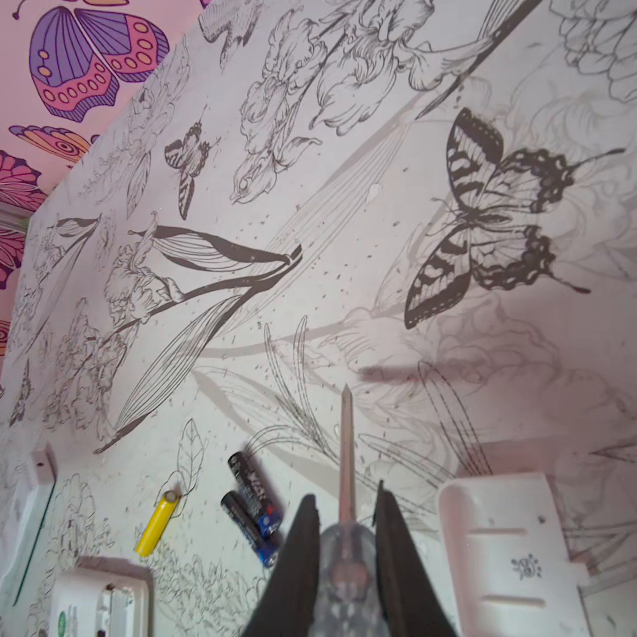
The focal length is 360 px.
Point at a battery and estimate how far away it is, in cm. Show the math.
Position in the image: (261, 507)
Opposite edges: (231, 455), (274, 531)
Apparent span = sqrt((274 - 231)^2 + (531 - 455)^2) = 87 px
Physical span: about 4.3 cm
Distance from the camera = focal length * physical span / apparent span = 360 * 4.3 / 87 = 17.8 cm
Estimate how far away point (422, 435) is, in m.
0.143
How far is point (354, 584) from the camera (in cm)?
6.5
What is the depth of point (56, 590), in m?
0.277
